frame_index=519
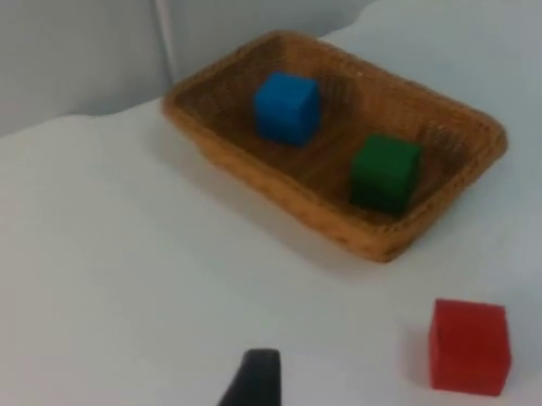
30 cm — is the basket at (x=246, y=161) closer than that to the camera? no
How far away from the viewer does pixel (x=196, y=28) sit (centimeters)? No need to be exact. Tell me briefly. 77 cm or so.
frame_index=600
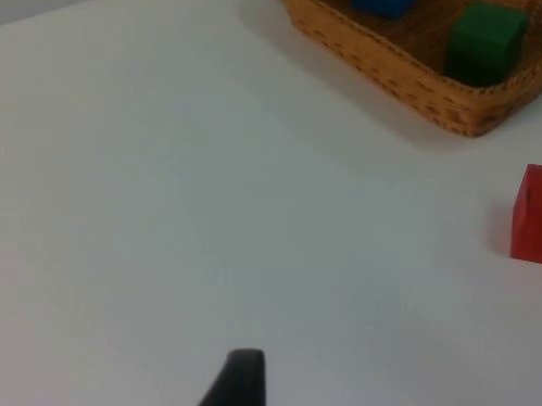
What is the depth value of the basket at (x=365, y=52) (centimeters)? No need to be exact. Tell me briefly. Roughly 57 cm from the viewpoint.
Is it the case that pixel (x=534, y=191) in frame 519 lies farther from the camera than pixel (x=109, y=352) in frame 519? yes
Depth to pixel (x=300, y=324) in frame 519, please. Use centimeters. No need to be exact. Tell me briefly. 54 cm.
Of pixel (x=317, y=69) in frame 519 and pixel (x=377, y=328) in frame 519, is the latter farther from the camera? no
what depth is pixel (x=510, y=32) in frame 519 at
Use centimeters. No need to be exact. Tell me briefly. 84 cm or so.
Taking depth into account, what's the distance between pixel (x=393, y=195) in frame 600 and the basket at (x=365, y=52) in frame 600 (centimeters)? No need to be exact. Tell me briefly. Around 13 cm, point to point.
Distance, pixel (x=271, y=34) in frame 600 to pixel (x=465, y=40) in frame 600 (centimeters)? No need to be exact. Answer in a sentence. I'd say 20 cm.
